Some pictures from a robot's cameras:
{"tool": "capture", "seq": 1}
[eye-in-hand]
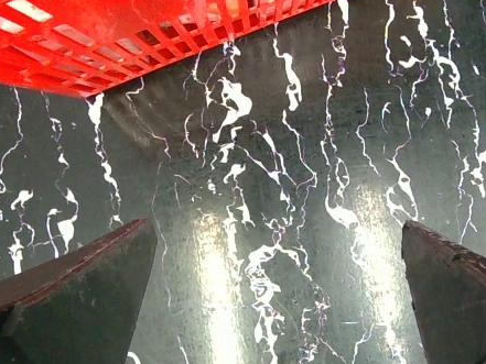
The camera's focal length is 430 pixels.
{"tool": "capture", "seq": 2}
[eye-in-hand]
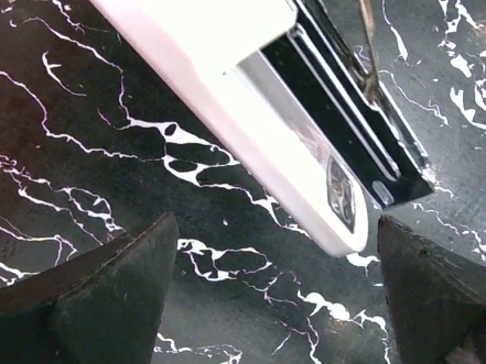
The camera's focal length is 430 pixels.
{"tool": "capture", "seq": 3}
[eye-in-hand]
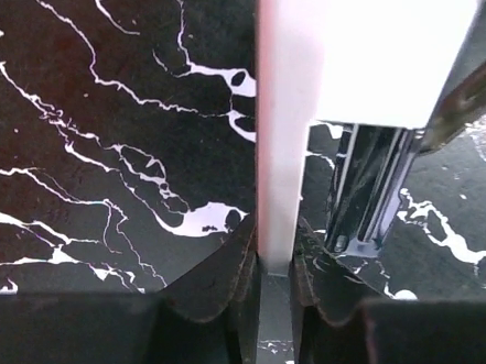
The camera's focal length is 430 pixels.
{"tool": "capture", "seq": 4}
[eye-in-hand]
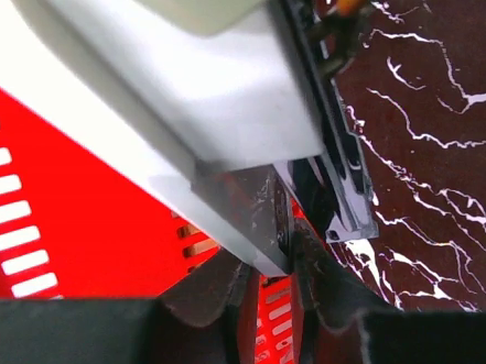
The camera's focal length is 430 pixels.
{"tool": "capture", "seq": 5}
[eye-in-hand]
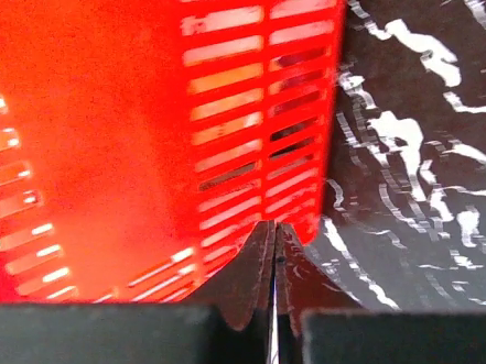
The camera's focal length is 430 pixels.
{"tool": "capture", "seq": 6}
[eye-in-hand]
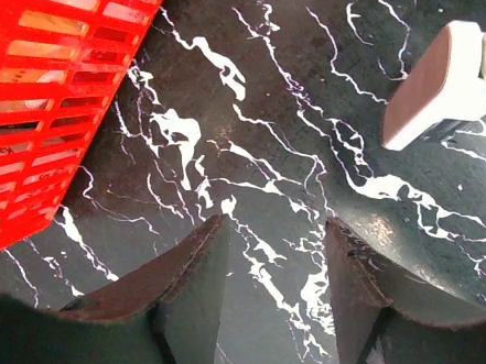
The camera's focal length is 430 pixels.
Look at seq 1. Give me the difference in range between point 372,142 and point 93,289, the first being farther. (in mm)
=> Point 372,142 is farther by 271 millimeters.
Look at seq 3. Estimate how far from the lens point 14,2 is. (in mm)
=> Somewhere near 185 millimeters.
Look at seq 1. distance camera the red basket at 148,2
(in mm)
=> Looks like 246 millimeters.
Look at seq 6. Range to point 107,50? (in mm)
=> About 261 millimeters from the camera.
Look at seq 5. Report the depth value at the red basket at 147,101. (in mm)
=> Its depth is about 202 millimeters.
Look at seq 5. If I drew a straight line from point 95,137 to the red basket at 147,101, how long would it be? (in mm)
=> About 28 millimeters apart.
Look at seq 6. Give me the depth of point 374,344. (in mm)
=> Around 81 millimeters.
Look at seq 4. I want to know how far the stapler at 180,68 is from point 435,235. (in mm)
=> That's roughly 190 millimeters.
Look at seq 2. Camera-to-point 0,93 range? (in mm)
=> That's 220 millimeters.
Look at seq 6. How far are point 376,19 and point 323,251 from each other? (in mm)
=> It's about 145 millimeters.
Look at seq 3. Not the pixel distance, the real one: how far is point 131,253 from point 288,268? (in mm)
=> Around 109 millimeters.
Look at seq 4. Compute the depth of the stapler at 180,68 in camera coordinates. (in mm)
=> Looks like 52 millimeters.
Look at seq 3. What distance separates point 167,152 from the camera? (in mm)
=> Its depth is about 191 millimeters.
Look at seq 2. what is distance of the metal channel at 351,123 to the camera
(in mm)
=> Looks like 89 millimeters.
